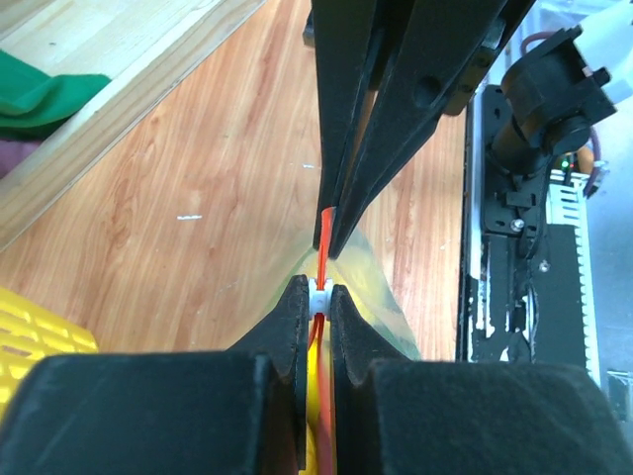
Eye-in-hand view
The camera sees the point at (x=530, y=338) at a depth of 0.38 m.
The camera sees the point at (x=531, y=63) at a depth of 0.33 m.
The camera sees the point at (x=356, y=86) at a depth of 0.12 m.
